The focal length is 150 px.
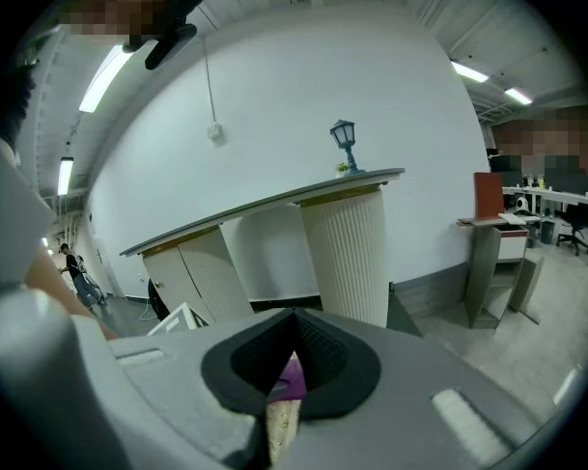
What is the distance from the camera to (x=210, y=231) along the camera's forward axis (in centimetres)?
56.4

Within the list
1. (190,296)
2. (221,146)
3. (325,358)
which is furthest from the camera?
(221,146)

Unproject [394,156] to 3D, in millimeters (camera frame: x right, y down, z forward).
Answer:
(567, -444, 675)

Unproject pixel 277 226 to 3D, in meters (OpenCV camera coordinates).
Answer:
(-0.098, -0.052, 0.869)

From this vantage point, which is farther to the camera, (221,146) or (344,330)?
(221,146)

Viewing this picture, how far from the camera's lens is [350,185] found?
0.290 metres

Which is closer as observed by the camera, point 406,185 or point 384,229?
point 384,229

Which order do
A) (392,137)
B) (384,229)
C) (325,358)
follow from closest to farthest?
(325,358) → (384,229) → (392,137)

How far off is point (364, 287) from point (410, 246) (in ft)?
2.132

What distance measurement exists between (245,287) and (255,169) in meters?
0.815

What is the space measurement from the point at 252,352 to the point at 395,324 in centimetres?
89.0

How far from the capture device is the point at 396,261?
0.820m

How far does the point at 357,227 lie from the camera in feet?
1.203

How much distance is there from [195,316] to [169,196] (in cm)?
125.4

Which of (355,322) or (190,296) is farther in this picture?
(190,296)

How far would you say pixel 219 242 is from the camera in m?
0.610

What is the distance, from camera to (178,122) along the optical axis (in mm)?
766

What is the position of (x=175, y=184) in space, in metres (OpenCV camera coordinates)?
(-0.895, -0.382, 0.894)

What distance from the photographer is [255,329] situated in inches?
2.86

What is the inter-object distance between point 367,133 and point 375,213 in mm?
616

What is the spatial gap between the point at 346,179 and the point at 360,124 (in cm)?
68.2

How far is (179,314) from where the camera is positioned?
11.1cm

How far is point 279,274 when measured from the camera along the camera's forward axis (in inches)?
37.41
